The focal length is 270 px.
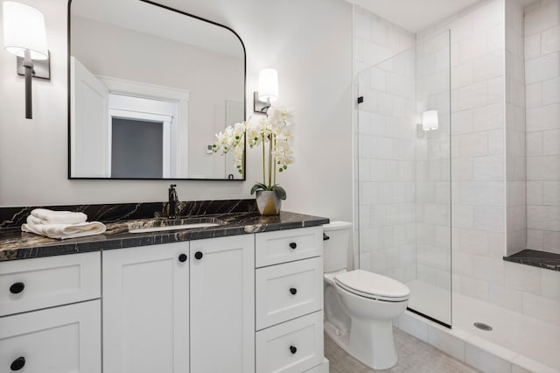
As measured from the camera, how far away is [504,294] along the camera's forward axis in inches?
88.9

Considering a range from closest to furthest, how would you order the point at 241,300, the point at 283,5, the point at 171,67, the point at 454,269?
the point at 241,300 → the point at 171,67 → the point at 283,5 → the point at 454,269

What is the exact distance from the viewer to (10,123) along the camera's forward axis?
1.28m

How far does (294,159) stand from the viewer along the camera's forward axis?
2.12 metres

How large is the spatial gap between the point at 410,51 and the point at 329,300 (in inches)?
85.1

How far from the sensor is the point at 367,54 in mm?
2557

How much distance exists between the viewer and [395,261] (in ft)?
7.86

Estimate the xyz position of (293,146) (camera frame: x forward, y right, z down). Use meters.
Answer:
(2.16, 0.11, -0.31)

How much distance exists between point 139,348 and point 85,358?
0.57 ft

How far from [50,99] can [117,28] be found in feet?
1.74

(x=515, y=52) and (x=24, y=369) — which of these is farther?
(x=515, y=52)

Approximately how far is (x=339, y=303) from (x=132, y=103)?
193 cm

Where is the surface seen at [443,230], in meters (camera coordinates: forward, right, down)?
(2.12, 1.26, 0.34)

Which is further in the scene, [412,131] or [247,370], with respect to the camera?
[412,131]

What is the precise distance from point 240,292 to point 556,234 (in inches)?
105

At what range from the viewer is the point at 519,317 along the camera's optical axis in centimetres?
213

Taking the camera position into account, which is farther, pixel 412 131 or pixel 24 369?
pixel 412 131

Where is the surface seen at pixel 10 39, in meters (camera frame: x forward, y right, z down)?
(1.19, -1.18, -0.64)

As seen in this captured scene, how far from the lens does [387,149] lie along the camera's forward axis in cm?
247

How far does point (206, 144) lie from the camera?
69.9 inches

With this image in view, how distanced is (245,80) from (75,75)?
97 cm

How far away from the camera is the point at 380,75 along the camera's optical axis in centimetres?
245

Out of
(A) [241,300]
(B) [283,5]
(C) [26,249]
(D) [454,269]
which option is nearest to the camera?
(C) [26,249]
